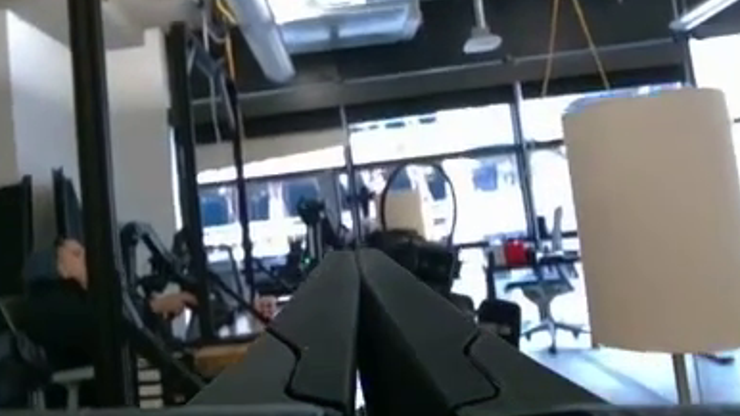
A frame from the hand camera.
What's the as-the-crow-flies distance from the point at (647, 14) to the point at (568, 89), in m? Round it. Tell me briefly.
Around 0.7 m, point to point.
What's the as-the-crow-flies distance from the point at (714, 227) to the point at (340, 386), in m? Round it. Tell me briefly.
Around 0.6 m, point to point.
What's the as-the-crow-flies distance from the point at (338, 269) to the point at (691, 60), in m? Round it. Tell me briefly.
Around 4.7 m, point to point.
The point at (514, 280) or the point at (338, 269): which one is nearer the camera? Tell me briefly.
Looks like the point at (338, 269).
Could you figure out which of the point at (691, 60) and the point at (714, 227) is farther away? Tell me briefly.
the point at (691, 60)
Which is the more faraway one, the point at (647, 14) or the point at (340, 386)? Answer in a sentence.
The point at (647, 14) lies farther out.
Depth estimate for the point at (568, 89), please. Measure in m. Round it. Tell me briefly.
4.2 m from the camera.
